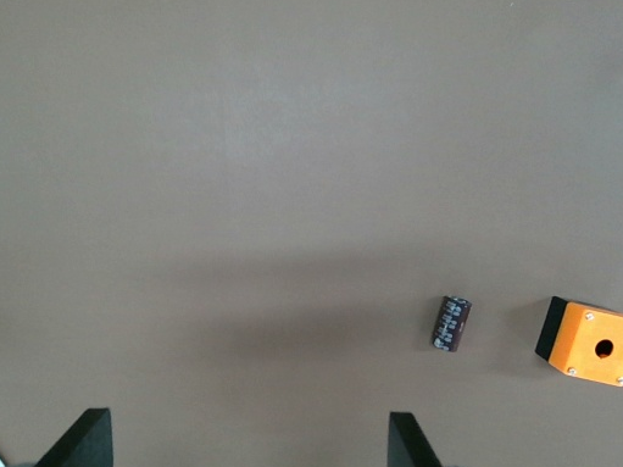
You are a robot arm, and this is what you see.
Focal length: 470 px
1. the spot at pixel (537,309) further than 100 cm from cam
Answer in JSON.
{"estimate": false}
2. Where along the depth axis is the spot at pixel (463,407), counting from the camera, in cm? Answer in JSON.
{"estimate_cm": 59.4}
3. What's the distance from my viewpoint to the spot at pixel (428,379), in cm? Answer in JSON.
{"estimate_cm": 58.7}
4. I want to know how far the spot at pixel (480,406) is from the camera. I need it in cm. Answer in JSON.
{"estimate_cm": 59.5}
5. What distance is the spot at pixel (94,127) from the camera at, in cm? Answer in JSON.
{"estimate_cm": 52.8}
